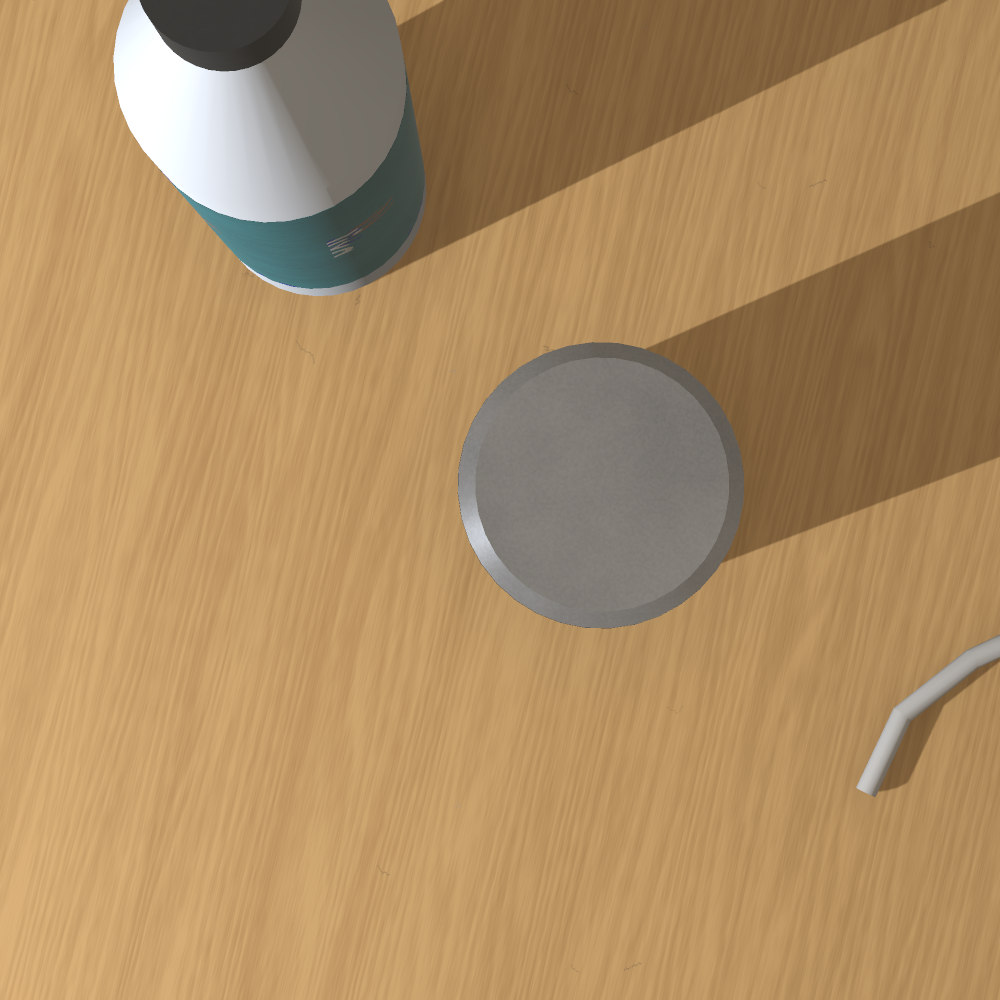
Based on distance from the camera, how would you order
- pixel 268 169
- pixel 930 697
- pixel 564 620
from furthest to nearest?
1. pixel 930 697
2. pixel 564 620
3. pixel 268 169

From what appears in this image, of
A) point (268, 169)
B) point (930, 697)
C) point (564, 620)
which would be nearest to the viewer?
point (268, 169)

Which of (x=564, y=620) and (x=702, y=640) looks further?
(x=702, y=640)

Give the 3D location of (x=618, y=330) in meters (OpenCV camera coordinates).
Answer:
(0.036, -0.051, 0.515)

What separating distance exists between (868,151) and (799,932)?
0.234 metres

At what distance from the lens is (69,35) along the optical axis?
1.696 feet

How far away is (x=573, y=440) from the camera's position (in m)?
0.391

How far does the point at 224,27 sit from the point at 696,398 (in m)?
0.136

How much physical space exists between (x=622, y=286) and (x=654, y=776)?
0.481 feet

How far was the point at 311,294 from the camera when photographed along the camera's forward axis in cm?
51.2

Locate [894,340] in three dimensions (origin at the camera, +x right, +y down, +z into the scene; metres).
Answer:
(0.118, -0.048, 0.515)

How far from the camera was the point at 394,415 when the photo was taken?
514 millimetres

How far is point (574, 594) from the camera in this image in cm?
39.0

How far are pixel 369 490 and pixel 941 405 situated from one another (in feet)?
0.568

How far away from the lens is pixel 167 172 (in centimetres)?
37.9

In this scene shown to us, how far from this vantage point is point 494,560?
39.2 centimetres

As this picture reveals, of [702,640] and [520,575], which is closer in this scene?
[520,575]

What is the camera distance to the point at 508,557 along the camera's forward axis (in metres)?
0.391

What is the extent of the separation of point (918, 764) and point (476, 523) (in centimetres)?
19.1

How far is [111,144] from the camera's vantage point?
516 mm

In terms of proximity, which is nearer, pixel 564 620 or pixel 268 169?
pixel 268 169

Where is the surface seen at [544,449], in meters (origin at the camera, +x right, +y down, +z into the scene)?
(0.010, -0.012, 0.391)

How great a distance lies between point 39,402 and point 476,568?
14.0 centimetres
